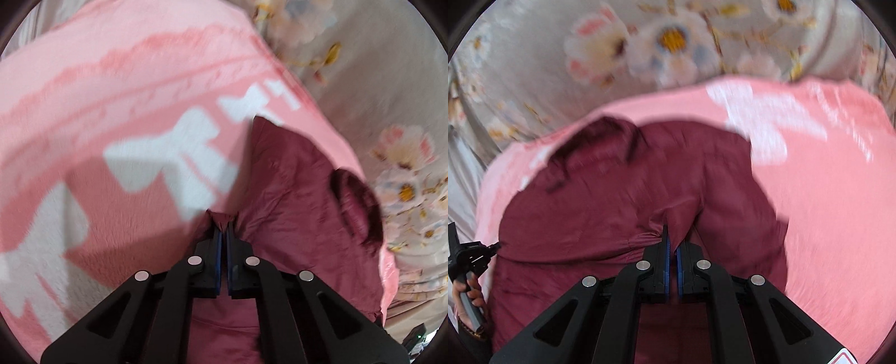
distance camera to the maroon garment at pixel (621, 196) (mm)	194
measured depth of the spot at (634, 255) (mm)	147
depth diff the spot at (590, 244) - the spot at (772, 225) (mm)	31
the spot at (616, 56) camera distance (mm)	295
